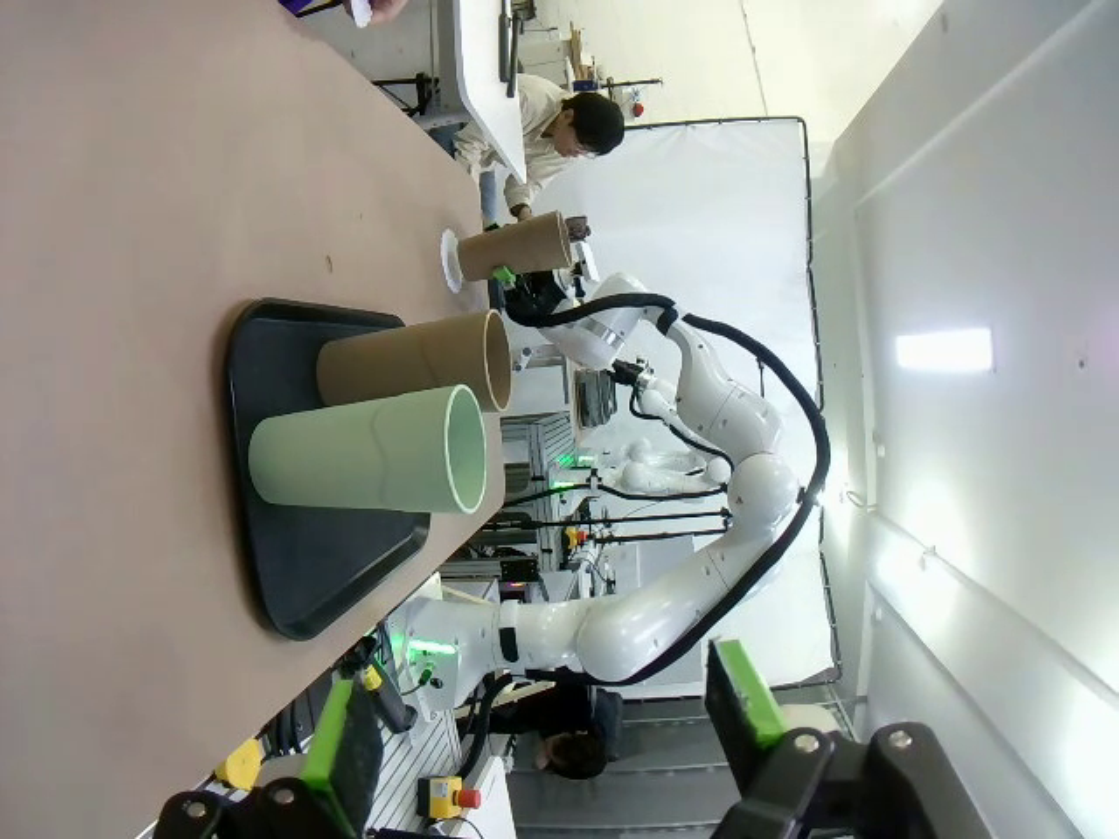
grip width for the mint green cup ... 7.1 cm
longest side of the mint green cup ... 17.7 cm
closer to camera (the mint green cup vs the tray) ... the mint green cup
